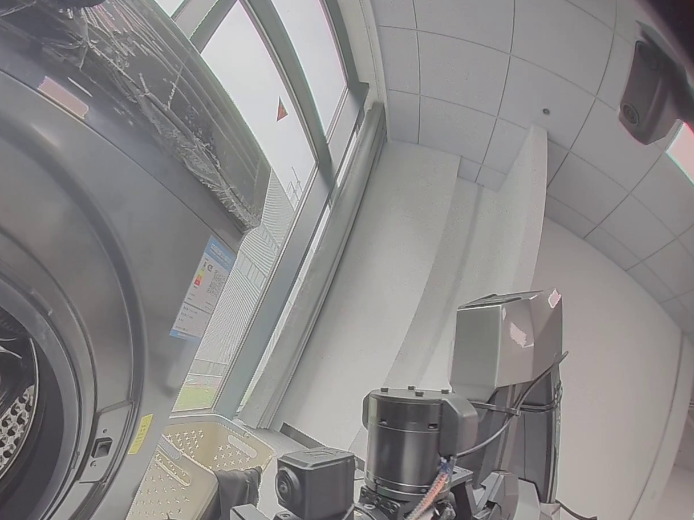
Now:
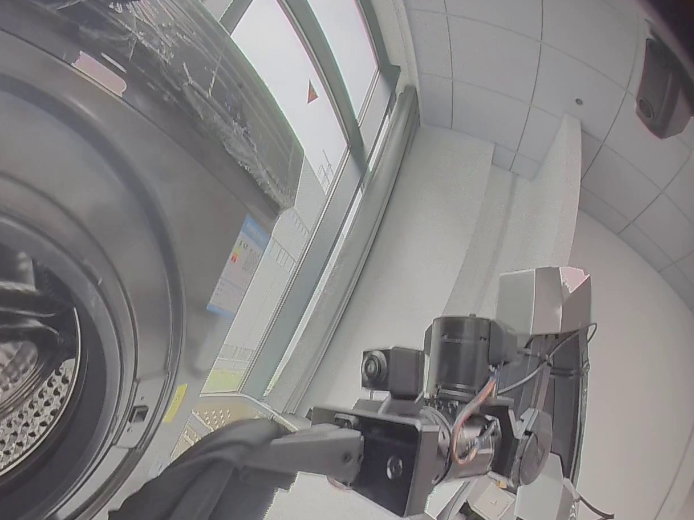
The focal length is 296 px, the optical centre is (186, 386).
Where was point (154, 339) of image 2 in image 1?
[115, 368]
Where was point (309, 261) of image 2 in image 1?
[279, 277]
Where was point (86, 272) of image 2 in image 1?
[36, 303]
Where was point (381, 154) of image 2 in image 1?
[349, 170]
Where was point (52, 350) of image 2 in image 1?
[15, 376]
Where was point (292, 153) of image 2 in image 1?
[258, 169]
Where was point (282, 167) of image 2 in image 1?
[247, 185]
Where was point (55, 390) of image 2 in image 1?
[18, 418]
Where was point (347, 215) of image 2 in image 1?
[315, 231]
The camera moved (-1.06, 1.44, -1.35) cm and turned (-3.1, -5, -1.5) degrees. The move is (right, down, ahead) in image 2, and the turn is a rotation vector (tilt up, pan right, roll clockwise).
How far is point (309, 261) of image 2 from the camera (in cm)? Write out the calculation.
In image 1: (279, 277)
Lens distortion: too large to triangulate
Depth: about 169.9 cm
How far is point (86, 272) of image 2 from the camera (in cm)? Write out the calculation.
In image 1: (36, 303)
Lens distortion: too large to triangulate
Depth: about 19.9 cm
